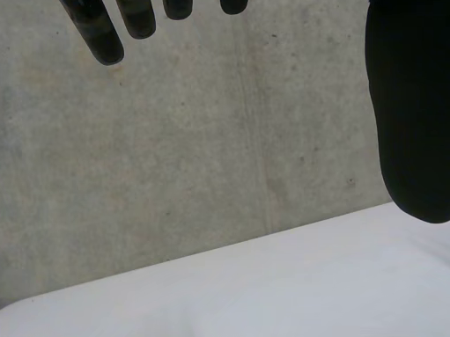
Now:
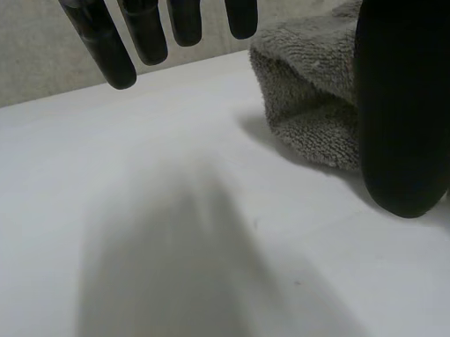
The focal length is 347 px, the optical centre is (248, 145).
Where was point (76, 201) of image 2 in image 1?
out of view
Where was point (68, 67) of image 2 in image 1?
[133, 250]
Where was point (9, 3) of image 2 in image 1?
[95, 202]
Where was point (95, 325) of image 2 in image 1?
out of view
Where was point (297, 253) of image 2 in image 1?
out of view
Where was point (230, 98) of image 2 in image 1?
[271, 319]
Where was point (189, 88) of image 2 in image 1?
[235, 290]
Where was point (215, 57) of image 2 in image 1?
[258, 237]
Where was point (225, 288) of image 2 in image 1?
out of view
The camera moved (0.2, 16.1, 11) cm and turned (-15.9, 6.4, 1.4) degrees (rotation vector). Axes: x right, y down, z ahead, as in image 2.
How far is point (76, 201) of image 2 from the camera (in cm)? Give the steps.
In image 1: out of view, so can't triangulate
Depth by eye ≈ 25.7 cm
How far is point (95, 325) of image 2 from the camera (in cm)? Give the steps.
In image 1: out of view, so can't triangulate
Depth by eye ≈ 15.5 cm
